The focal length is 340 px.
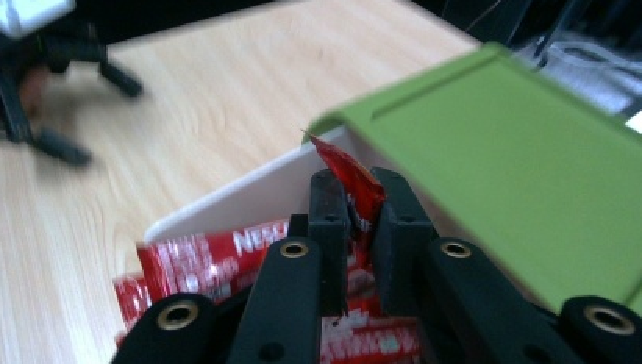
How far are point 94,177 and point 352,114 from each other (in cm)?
24.4

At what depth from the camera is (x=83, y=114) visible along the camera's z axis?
0.33m

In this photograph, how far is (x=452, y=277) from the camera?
63 millimetres

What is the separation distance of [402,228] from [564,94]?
166mm

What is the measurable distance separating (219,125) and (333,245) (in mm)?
284

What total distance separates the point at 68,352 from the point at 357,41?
0.43 metres

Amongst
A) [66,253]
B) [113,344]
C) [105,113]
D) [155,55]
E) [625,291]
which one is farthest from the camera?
[155,55]

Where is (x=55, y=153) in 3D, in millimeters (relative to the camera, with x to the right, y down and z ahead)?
(-213, -23, 270)

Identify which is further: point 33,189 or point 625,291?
point 33,189

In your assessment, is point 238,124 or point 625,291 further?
point 238,124

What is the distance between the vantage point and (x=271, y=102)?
0.36 meters

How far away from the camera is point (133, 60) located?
393 mm

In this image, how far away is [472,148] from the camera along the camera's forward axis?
0.511 ft

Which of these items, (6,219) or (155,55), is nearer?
(6,219)

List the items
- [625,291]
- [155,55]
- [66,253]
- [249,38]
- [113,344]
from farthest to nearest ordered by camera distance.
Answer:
[249,38] > [155,55] > [66,253] > [113,344] > [625,291]

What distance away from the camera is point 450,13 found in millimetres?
1557

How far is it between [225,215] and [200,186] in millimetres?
146

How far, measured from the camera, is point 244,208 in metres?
0.16

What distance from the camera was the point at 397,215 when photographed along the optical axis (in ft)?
0.26

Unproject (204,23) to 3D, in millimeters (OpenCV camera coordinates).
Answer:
(-156, -210, 451)

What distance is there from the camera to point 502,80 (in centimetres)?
19.2

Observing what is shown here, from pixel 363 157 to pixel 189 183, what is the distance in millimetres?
170

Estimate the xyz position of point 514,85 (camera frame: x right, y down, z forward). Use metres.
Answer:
(0.109, -0.054, 0.190)
